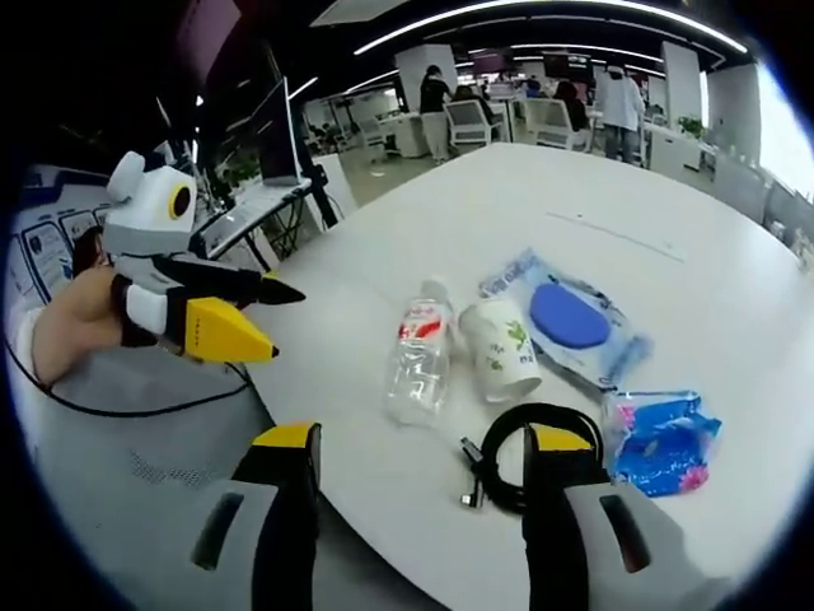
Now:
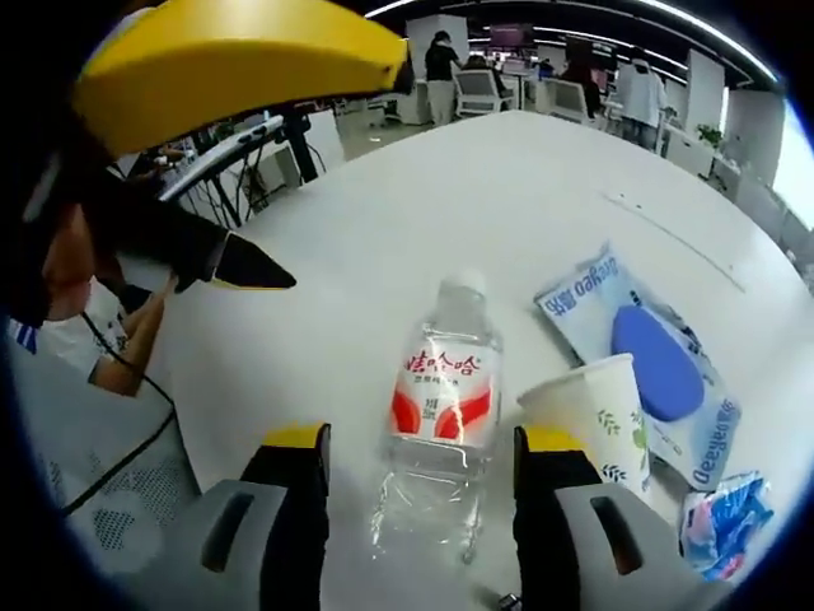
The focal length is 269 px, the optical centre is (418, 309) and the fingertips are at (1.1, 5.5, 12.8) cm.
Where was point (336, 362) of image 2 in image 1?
[358, 335]
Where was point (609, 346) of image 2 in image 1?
[529, 309]
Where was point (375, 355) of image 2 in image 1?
[381, 328]
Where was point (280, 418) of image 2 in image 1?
[316, 373]
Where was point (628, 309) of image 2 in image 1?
[546, 286]
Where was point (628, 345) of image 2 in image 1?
[542, 307]
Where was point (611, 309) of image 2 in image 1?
[532, 287]
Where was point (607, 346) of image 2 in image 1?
[528, 310]
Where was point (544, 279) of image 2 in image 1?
[486, 274]
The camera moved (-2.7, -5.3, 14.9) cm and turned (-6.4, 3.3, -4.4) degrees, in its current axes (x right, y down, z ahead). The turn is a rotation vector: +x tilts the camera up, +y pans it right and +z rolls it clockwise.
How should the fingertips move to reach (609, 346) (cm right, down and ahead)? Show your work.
Match in image 1: (529, 309)
Lens distortion: too large to triangulate
Depth by eye ~ 15.9 cm
Right of the camera ~ 14.0 cm
Down from the camera ~ 2.7 cm
From the fingertips = (right, down, depth) - fingertips = (14.0, 2.7, 15.9) - (1.1, 5.5, 12.8) = (12.9, -2.8, 3.1) cm
Between the fingers? no
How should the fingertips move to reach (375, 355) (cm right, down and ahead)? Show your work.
Match in image 1: (381, 328)
Lens distortion: small
Corrected for the turn = (381, 328) rotated by (6.4, -3.3, 4.4) degrees = (365, 294)
Shift in y = 294 - 355 = -61 px
Pixels from centre = 294 - 309 = -15 px
Depth = (focal length * move down - pixels from centre * move ahead) / shift = (269 * (-5.3) - (-15) * 14.9) / (-61) = (-1425.7 - (-223.5)) / (-61) = -1202.2 / (-61) = 19.7 cm
Right of the camera = (x - centre x) * depth / focal length = (375 - 418) * 19.7 / 269 = -3.1 cm
Down from the camera = (y - centre y) * depth / focal length = (355 - 309) * 19.7 / 269 = 3.4 cm
From the fingertips = (right, down, depth) - fingertips = (-3.1, 3.4, 19.7) - (1.1, 5.5, 12.8) = (-4.2, -2.1, 6.9) cm
Between the fingers? no
